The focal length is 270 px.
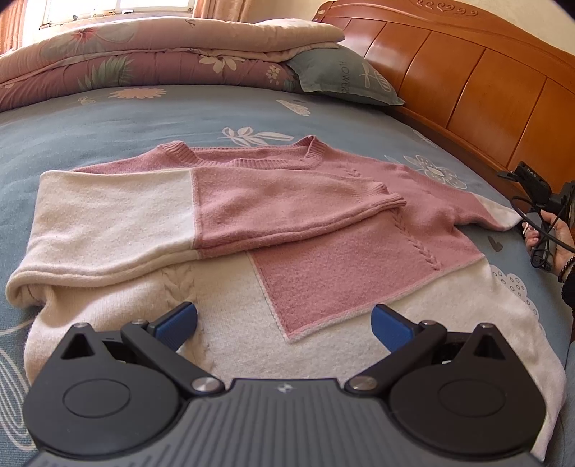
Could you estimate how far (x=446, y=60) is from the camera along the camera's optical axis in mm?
684

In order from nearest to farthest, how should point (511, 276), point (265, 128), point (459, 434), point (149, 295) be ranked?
point (459, 434), point (149, 295), point (511, 276), point (265, 128)

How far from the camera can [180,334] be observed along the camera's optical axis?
0.12 metres

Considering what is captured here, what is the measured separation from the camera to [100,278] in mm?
132

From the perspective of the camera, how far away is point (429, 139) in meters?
0.81

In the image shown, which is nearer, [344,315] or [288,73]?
[344,315]

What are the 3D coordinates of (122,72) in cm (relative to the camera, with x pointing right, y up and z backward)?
(-46.2, 48.8, -54.3)

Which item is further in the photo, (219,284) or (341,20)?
(341,20)

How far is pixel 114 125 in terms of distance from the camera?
0.34 meters

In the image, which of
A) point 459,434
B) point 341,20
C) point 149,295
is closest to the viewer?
point 459,434

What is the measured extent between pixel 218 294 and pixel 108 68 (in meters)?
0.79

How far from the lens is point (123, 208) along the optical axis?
194mm

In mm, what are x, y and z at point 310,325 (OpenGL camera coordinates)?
(16, -50, -158)

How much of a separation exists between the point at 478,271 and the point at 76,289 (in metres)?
0.38

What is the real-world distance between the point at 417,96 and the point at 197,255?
102.9 cm

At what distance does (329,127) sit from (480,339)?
21.06 inches

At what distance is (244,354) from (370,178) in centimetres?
27.3

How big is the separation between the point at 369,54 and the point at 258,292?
4.165 feet

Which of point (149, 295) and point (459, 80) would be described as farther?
point (459, 80)

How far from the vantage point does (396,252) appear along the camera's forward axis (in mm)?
233

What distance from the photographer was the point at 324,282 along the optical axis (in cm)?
18.6

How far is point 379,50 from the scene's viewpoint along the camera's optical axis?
3.008 ft

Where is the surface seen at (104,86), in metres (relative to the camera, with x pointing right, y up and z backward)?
(-0.521, 0.452, -0.543)
